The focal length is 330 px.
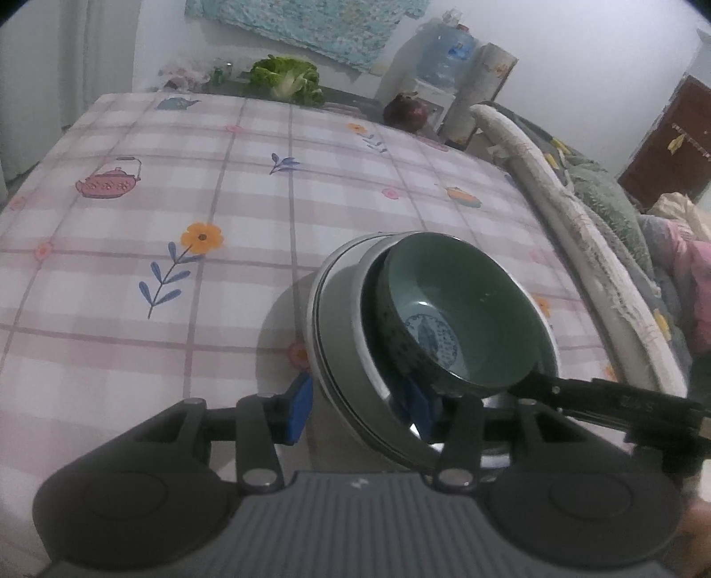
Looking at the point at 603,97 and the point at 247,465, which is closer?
the point at 247,465

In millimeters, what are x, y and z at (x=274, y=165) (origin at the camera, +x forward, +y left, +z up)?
(344, 95, 154)

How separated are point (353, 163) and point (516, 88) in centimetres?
211.2

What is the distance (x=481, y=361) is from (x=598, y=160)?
3.119 meters

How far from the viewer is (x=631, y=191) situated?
2.213 meters

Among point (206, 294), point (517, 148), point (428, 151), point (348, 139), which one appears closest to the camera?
point (206, 294)

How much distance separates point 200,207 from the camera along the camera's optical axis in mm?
268

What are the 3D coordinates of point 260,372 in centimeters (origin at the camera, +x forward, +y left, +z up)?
(20.1, 6.2, -4.5)

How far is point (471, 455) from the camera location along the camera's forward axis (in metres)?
0.067

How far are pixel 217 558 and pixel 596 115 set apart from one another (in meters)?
3.052

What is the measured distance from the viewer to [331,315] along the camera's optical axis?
0.559ft

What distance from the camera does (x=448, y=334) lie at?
218 millimetres

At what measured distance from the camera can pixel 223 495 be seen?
0.051 m

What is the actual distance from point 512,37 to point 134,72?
7.140 ft

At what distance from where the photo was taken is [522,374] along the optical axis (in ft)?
0.576

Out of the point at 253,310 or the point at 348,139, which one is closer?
the point at 253,310

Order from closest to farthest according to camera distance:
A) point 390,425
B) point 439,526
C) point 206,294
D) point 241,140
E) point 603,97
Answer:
1. point 439,526
2. point 390,425
3. point 206,294
4. point 241,140
5. point 603,97

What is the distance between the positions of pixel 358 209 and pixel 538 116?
2.373m

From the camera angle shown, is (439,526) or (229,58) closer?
(439,526)

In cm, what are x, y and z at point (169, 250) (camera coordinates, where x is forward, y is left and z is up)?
(22.9, 14.8, 4.1)

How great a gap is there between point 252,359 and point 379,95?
2174 millimetres

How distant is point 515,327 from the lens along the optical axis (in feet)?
0.668

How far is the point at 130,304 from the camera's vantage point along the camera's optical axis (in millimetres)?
192
